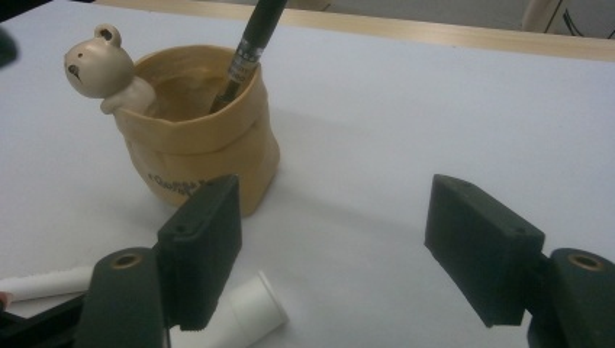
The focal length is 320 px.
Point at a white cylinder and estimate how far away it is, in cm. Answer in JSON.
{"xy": [250, 313], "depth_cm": 13.9}
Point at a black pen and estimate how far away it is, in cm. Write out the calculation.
Location: (266, 16)
Edge pixels: (237, 50), (257, 61)
Apparent size = √((257 - 237)² + (61 - 50)²) = 23 px
Real size ≈ 1.1 cm
Distance = focal length × real size / apparent size = 320 × 1.1 / 23 = 15.3 cm
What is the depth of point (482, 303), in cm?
7.5
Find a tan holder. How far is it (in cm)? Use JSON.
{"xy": [190, 147], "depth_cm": 14.3}
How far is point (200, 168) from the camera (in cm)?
15.4
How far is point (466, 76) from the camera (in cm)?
27.9
